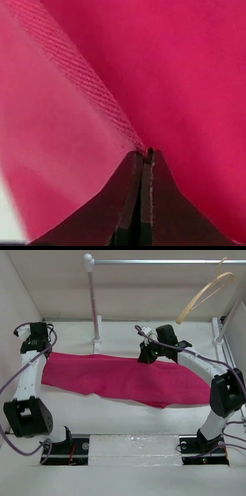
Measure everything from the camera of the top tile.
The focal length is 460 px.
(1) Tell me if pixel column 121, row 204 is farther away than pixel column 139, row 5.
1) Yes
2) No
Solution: 2
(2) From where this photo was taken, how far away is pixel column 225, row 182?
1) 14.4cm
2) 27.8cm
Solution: 2
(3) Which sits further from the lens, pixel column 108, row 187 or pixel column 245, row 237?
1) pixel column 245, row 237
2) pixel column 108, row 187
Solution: 1
